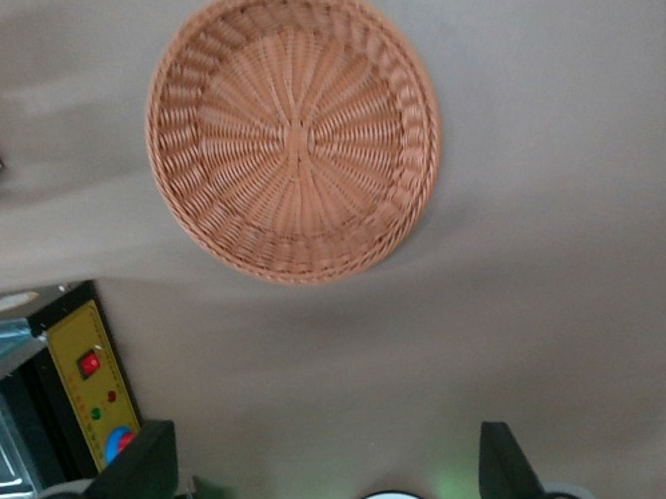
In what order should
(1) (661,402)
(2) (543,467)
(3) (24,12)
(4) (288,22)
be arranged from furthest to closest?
(2) (543,467)
(1) (661,402)
(3) (24,12)
(4) (288,22)

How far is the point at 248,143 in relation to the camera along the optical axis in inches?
22.23

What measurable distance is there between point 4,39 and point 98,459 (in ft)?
1.531

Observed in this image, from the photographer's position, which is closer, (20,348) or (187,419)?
(20,348)

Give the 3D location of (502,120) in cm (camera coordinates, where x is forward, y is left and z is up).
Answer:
(54.0, -18.0, 13.6)

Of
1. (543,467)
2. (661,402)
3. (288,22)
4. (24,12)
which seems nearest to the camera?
(288,22)

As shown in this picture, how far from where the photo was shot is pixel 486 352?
620mm

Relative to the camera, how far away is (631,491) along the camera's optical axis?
0.655m

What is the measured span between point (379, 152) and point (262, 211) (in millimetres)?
146

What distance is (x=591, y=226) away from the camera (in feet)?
1.840

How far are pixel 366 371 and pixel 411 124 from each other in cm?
30.8

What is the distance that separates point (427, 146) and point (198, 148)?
245 mm

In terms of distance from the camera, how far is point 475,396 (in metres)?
0.638

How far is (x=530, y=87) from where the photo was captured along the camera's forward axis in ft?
1.729

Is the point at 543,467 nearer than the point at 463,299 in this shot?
No

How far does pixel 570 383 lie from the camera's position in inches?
24.38

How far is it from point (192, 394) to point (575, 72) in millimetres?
592

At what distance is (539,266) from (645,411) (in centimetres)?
24.6

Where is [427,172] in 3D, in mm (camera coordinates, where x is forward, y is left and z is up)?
(510, -94, 76)

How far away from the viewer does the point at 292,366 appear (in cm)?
65.4

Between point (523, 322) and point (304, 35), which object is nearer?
point (304, 35)

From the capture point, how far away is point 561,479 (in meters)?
0.661

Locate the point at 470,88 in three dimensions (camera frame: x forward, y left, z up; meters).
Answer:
(0.534, -0.144, 0.167)
